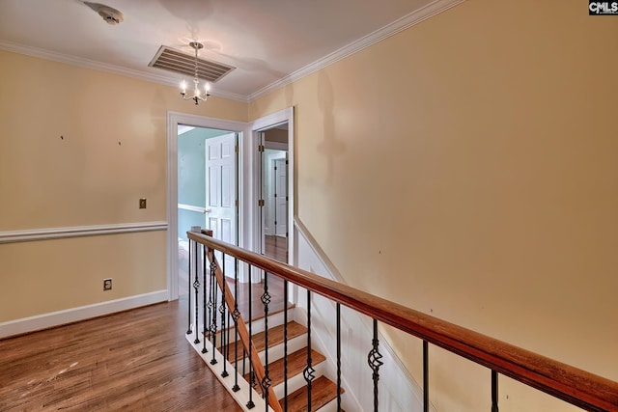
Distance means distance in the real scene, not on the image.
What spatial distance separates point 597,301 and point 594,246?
26cm

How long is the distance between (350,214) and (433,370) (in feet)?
4.27

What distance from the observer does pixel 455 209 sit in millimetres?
1878

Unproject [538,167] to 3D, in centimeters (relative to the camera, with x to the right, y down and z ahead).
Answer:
(123, -21, 154)

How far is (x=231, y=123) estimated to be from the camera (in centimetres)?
362

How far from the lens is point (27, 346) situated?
229 centimetres

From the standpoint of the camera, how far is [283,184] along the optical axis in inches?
293

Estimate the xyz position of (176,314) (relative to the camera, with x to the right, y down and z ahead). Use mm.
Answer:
(-1336, 1088, 2893)

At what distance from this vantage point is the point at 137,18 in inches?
79.6

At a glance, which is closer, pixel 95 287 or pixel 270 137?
pixel 95 287

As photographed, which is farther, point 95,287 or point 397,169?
point 95,287

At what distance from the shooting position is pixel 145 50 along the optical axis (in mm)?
2490

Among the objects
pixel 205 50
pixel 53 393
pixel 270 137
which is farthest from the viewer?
pixel 270 137

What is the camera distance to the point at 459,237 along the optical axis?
186 cm

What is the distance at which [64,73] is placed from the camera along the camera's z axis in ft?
8.57

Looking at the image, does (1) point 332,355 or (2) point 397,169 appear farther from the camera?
(1) point 332,355

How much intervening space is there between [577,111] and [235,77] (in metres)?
2.86

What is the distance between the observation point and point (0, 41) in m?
2.31

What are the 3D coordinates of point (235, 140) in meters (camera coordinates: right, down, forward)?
(-0.98, -0.87, 3.81)

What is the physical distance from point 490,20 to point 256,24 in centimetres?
152

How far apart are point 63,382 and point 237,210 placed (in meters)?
2.32

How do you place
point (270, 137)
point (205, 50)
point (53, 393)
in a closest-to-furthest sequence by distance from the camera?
point (53, 393) → point (205, 50) → point (270, 137)

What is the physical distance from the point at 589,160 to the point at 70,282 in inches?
155
